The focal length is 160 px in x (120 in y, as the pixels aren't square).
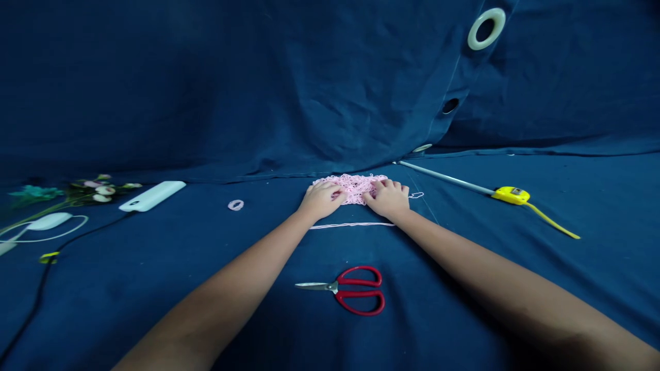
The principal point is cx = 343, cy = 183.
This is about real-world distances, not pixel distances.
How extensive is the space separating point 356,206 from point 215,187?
47.8 centimetres

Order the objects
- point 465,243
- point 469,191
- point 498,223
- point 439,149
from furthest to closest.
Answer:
1. point 439,149
2. point 469,191
3. point 498,223
4. point 465,243

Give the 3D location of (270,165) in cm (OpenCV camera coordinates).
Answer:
(-24.9, -8.3, 55.2)

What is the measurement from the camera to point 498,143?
618 millimetres

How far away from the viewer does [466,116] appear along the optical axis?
49.7 cm

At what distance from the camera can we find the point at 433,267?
286mm

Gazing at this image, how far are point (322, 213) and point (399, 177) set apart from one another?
0.999ft

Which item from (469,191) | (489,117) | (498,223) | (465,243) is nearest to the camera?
(465,243)

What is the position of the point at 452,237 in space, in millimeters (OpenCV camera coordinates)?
(193, 125, 286)

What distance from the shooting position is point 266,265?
262 millimetres

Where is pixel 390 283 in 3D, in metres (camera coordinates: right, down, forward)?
(0.078, 0.222, 0.269)

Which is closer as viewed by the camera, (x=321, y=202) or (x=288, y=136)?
(x=321, y=202)

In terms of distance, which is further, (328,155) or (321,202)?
(328,155)

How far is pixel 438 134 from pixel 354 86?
1.085 ft

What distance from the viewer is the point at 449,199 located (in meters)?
0.433

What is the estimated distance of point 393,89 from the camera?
39.5 centimetres

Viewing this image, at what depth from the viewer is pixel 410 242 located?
0.331 meters

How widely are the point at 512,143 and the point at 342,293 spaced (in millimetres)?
856

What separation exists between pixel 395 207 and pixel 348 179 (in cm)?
20.5

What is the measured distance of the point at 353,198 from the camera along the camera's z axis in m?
0.439

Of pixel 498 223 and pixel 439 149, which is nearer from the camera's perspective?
pixel 498 223

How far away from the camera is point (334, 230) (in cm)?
36.7

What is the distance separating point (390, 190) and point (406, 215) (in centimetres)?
10.1
